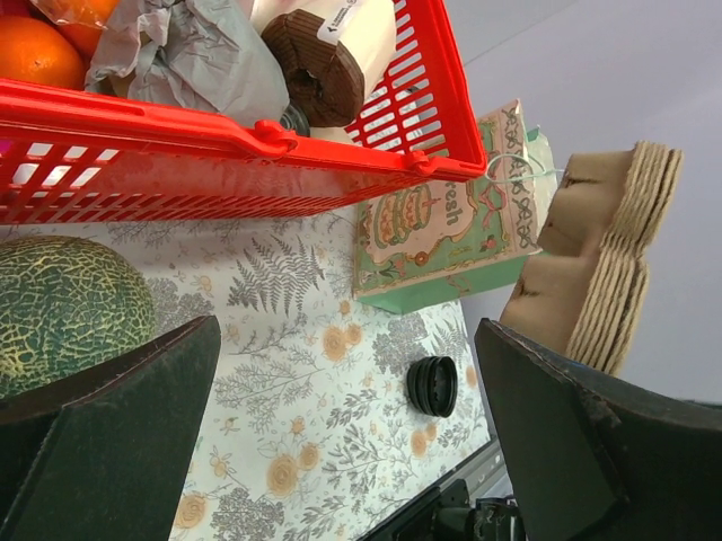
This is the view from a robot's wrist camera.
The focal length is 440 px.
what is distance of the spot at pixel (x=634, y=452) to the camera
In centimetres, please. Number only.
6.7
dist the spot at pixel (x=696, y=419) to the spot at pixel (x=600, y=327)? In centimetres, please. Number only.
19.7
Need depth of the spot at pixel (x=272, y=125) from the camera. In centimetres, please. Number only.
22.9
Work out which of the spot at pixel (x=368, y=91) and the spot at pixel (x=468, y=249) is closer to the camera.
spot at pixel (x=368, y=91)
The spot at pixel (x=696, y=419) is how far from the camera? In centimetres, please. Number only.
6.6
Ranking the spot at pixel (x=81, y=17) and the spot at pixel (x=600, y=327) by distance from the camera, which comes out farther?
spot at pixel (x=81, y=17)
